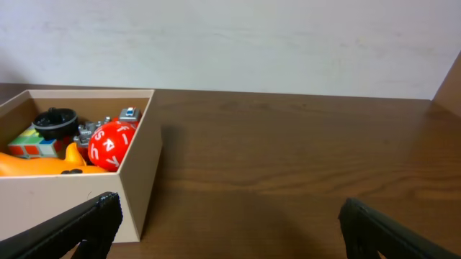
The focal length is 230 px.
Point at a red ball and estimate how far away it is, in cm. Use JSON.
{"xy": [112, 136], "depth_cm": 27.4}
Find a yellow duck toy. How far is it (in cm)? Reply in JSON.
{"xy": [16, 166], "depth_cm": 25.6}
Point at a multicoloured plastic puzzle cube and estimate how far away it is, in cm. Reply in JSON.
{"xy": [29, 147], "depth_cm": 30.4}
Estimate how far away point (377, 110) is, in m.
0.551
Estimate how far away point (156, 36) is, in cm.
53.8
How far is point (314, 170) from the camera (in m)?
0.364
